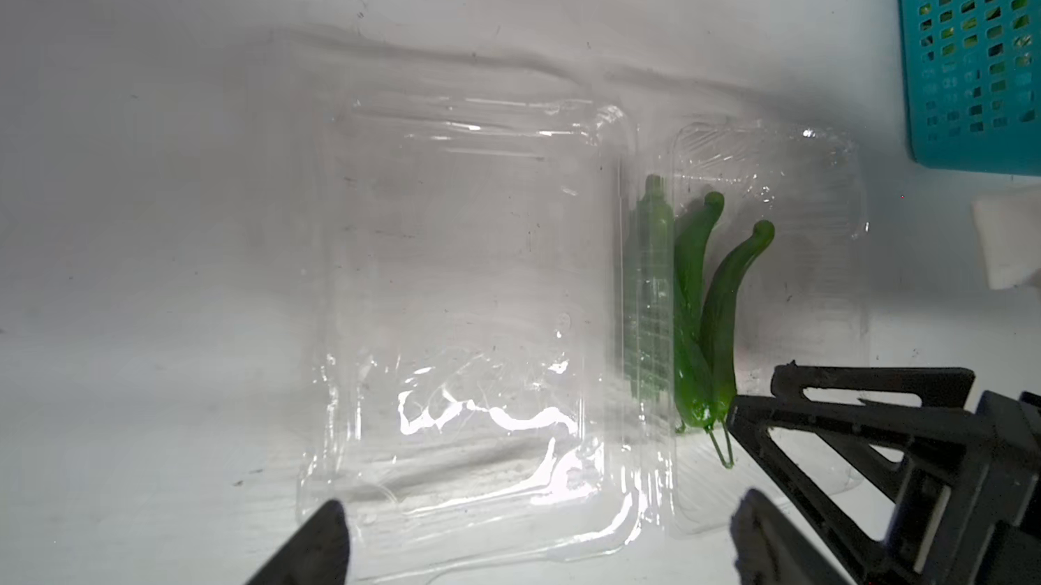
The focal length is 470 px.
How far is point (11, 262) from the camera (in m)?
0.15
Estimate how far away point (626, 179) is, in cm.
25.0
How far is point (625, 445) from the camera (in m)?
0.25
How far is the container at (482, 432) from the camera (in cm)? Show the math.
Actual size ≈ 14.4 cm
Edge pixels: (318, 319), (619, 310)
Size in pixels = √((619 − 318)² + (319 − 310)²) = 301 px
Distance = focal length × actual size ÷ size in pixels = 470 × 14.4 ÷ 301 = 22.5 cm
